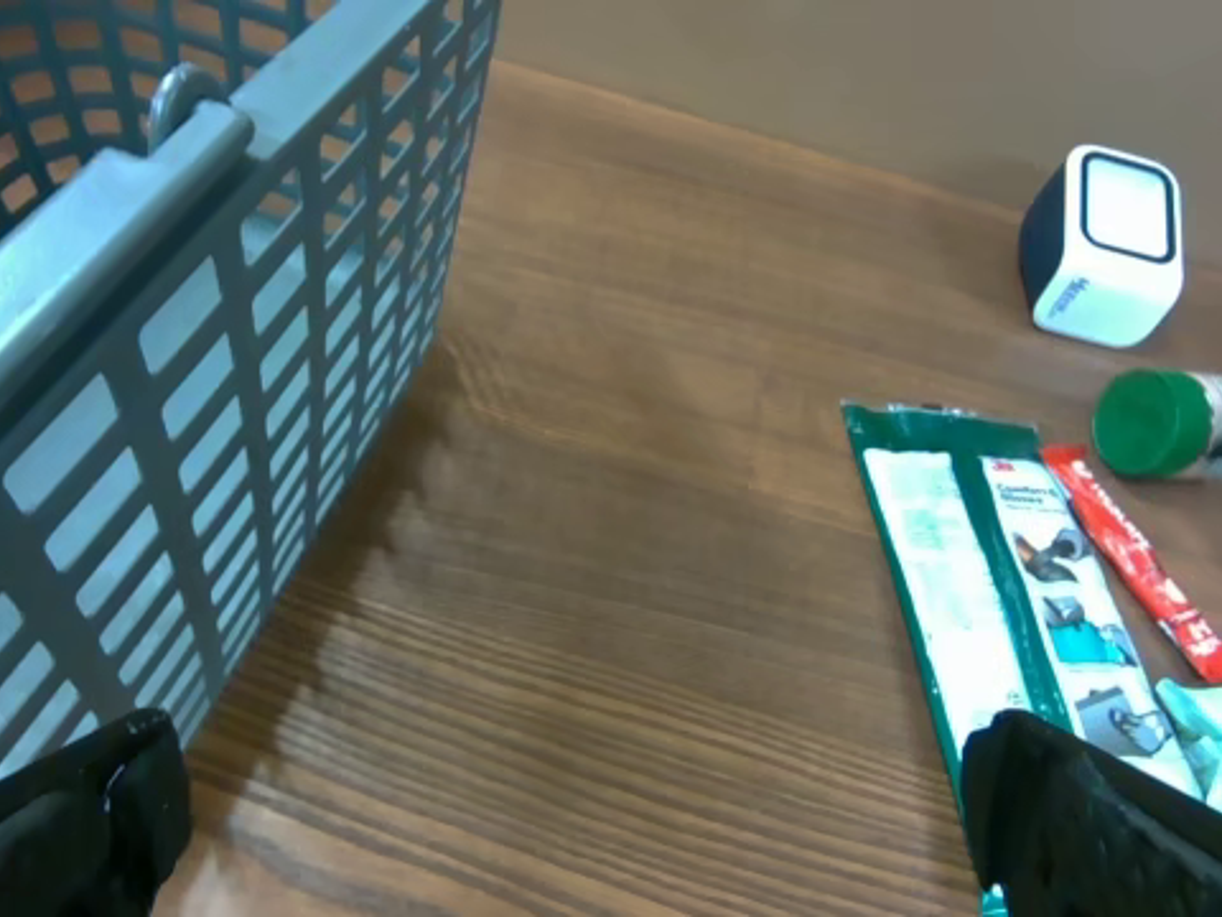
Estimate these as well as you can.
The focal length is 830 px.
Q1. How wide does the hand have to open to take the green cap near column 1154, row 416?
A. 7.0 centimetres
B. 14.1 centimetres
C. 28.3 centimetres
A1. A. 7.0 centimetres

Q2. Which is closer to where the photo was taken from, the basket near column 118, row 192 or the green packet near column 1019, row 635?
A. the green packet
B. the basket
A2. B. the basket

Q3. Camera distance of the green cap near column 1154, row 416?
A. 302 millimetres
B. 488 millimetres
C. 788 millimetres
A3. B. 488 millimetres

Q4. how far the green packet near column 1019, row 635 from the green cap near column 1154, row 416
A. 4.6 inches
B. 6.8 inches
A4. B. 6.8 inches

